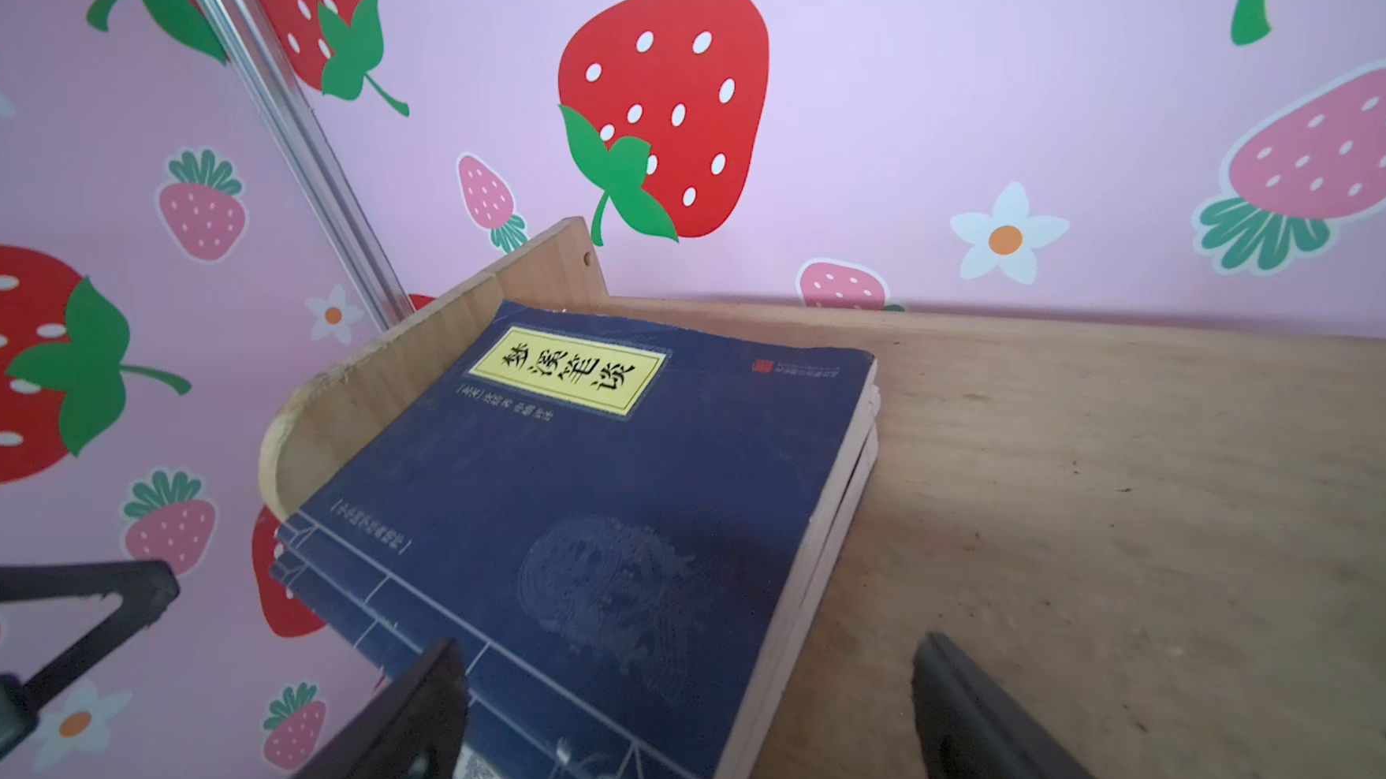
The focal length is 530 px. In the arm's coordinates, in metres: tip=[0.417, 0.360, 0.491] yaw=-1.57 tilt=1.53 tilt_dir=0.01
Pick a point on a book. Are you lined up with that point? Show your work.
Book: at (595, 514)
Where the gripper would land if it went straight down: (713, 754)
Gap right in the image ≈ -0.032 m
Gap up in the image ≈ 0.063 m
Image right, in the arm's axes = (cos(yaw), sin(yaw)) = (cos(-1.57), sin(-1.57)) = (0.001, -1.000)
Image up, in the arm's axes = (-sin(yaw), cos(yaw)) = (1.000, 0.001)
Move = gap right * image right + gap up * image up = -0.032 * (0.001, -1.000) + 0.063 * (1.000, 0.001) = (0.063, 0.032) m
New position = tip + move = (0.417, 0.360) + (0.063, 0.032) = (0.480, 0.392) m
Distance to move = sqrt(0.063^2 + 0.032^2) = 0.071 m
Lined up (within 0.02 m)? 0.071 >= 0.02, so no
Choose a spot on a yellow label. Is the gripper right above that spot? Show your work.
Yellow label: at (590, 373)
Where the gripper would land if it went straight down: (713, 754)
Gap right in the image ≈ -0.040 m
Gap up in the image ≈ 0.126 m
Image right, in the arm's axes = (cos(yaw), sin(yaw)) = (cos(-1.57), sin(-1.57)) = (0.001, -1.000)
Image up, in the arm's axes = (-sin(yaw), cos(yaw)) = (1.000, 0.001)
Move = gap right * image right + gap up * image up = -0.040 * (0.001, -1.000) + 0.126 * (1.000, 0.001) = (0.126, 0.040) m
New position = tip + move = (0.417, 0.360) + (0.126, 0.040) = (0.543, 0.400) m
Distance to move = sqrt(0.126^2 + 0.040^2) = 0.132 m
Lined up (within 0.02 m)? 0.132 >= 0.02, so no
